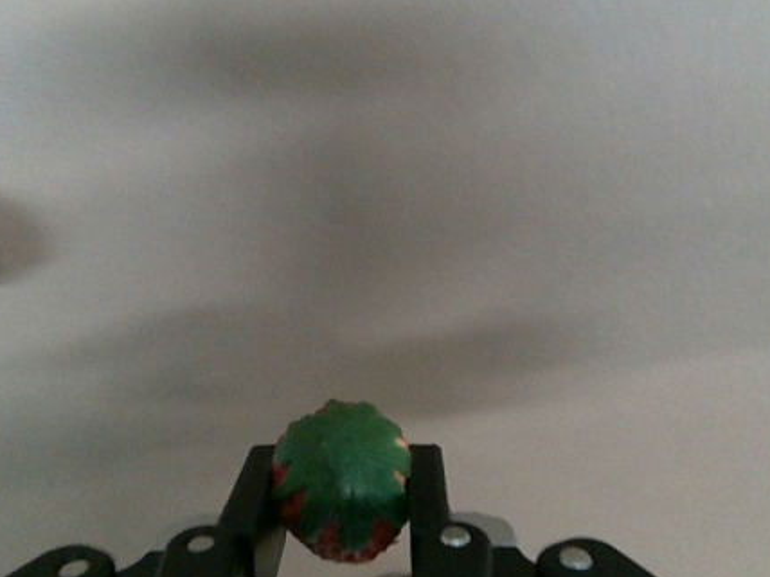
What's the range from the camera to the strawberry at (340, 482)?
It's roughly 5in from the lens.
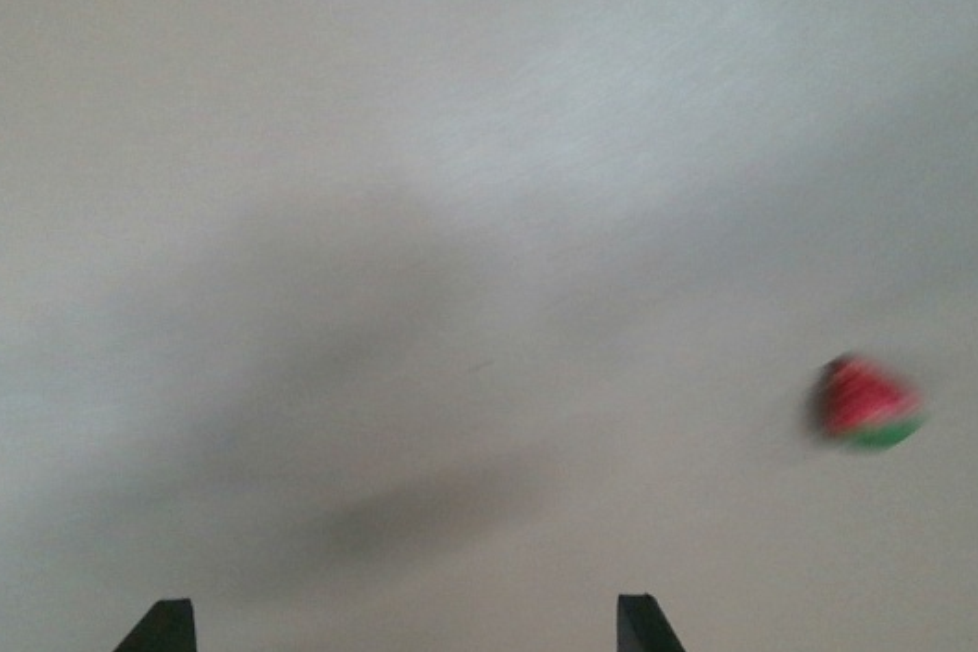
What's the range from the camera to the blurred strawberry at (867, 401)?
It's roughly 11in from the lens.
